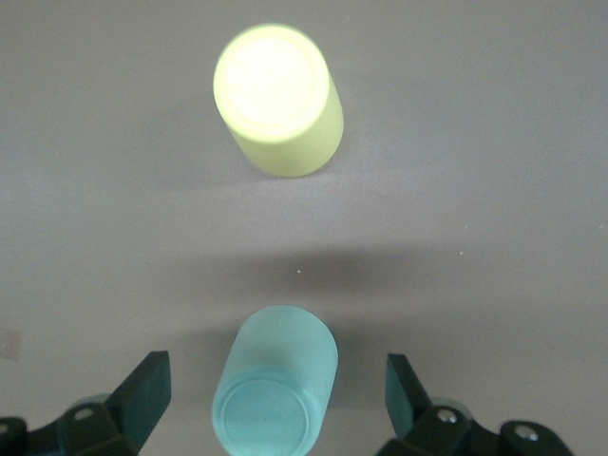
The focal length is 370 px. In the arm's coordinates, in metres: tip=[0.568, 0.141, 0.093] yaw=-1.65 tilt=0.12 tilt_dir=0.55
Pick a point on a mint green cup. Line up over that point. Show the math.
Mint green cup: pixel (273, 391)
Going straight down, the gripper lands at: (295, 323)
Offset right in the image ≈ -0.007 m
Offset up in the image ≈ -0.019 m
Image right, in the arm's axes = (cos(yaw), sin(yaw)) = (cos(-1.65), sin(-1.65)) = (-0.079, -0.997)
Image up, in the arm's axes = (-sin(yaw), cos(yaw)) = (0.997, -0.079)
Move = offset right * image right + offset up * image up = -0.007 * (-0.079, -0.997) + (-0.019) * (0.997, -0.079) = (-0.018, 0.008) m
Target = tip + move = (0.568, 0.141) + (-0.018, 0.008) = (0.550, 0.149) m
Distance to move = sqrt((-0.018)^2 + 0.008^2) = 0.01970 m
Lined up before moving (within 0.02 m)? 0.01970 < 0.02, so yes
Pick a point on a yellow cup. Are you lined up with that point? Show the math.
Yellow cup: pixel (277, 102)
Going straight down, the gripper lands at: (295, 323)
Offset right in the image ≈ -0.003 m
Offset up in the image ≈ 0.120 m
Image right, in the arm's axes = (cos(yaw), sin(yaw)) = (cos(-1.65), sin(-1.65)) = (-0.079, -0.997)
Image up, in the arm's axes = (-sin(yaw), cos(yaw)) = (0.997, -0.079)
Move = offset right * image right + offset up * image up = -0.003 * (-0.079, -0.997) + 0.120 * (0.997, -0.079) = (0.120, -0.006) m
Target = tip + move = (0.568, 0.141) + (0.120, -0.006) = (0.688, 0.135) m
Distance to move = sqrt(0.120^2 + (-0.006)^2) = 0.120 m
Lined up (within 0.02 m)? 0.120 >= 0.02, so no
